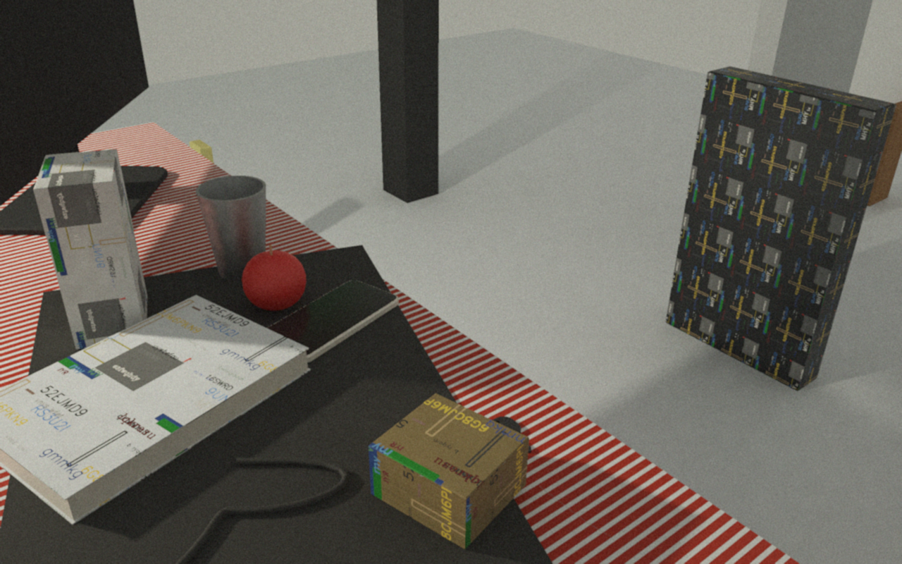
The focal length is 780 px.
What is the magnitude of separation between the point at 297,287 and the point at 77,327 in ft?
0.677

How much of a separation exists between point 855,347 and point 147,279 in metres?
2.193

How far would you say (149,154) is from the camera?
1215 millimetres

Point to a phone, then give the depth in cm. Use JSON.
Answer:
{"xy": [335, 316], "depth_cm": 77.9}

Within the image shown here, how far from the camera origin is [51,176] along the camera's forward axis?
2.243 feet

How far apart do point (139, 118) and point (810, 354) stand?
364.8 cm

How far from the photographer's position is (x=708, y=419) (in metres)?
2.069

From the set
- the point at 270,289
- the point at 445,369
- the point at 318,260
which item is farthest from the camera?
the point at 318,260

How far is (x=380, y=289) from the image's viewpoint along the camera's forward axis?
2.719 feet

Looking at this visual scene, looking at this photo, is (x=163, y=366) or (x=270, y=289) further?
(x=270, y=289)

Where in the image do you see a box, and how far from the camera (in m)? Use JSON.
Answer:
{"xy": [449, 468], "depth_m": 0.533}

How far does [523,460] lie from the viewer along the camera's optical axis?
0.568m

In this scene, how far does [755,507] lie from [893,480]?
1.236 ft

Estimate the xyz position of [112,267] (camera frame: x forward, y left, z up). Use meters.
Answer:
(0.711, 0.309, 0.013)

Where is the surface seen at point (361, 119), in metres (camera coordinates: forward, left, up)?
(4.343, 0.497, 0.906)

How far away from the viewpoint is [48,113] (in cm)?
94.7

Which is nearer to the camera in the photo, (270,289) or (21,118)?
(270,289)

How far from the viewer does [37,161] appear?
36.28 inches

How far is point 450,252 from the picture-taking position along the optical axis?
9.561ft
